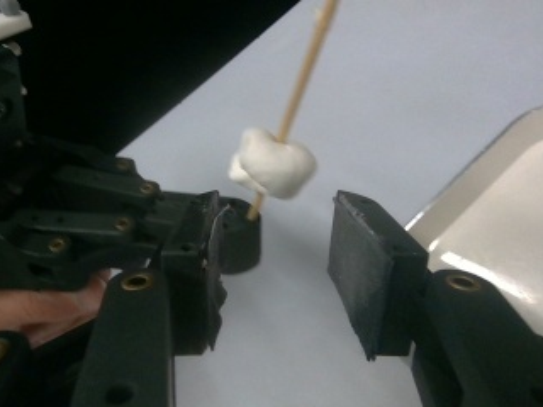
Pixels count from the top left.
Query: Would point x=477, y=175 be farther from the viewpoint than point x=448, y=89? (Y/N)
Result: N
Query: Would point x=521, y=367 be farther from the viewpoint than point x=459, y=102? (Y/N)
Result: N
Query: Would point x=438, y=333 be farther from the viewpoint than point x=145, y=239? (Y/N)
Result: N
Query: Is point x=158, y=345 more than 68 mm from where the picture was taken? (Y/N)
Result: N
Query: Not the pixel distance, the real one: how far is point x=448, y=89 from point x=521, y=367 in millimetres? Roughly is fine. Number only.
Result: 254
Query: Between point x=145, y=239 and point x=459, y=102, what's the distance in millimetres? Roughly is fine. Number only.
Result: 223
